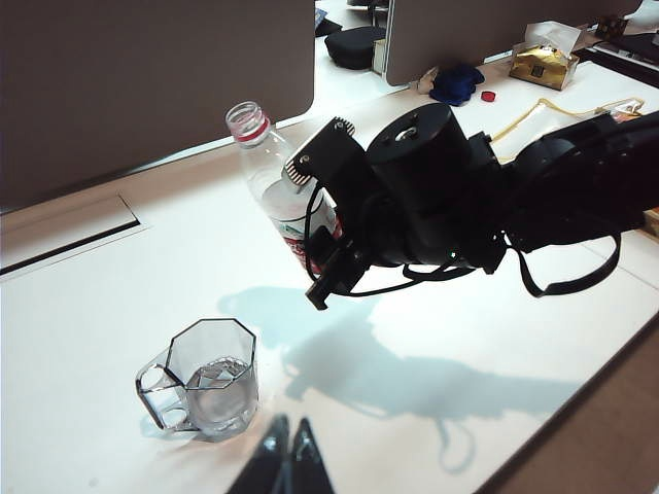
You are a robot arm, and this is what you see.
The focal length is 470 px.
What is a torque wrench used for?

It is used to tighten a bolt or nut to a set amount of turning force.

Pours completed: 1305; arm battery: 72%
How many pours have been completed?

1305 pours have been completed.

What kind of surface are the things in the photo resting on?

They are on a white tabletop.

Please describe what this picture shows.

A black robot arm holds a clear plastic bottle over a white table, near a clear mug with a handle and some liquid in it.

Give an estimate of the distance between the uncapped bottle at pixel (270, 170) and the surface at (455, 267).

17.2 cm

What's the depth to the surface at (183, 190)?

77.8 cm

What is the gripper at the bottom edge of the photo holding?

Nothing.

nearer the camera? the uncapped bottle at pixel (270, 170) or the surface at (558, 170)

the surface at (558, 170)

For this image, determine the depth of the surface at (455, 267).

35.5 cm

